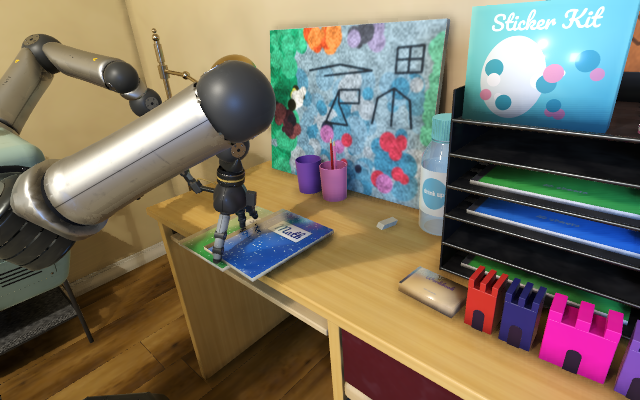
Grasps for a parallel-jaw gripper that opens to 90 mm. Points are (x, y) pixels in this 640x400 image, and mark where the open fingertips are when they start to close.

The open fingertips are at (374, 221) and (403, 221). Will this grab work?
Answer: Yes

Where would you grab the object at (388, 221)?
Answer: [[381, 218], [398, 229]]

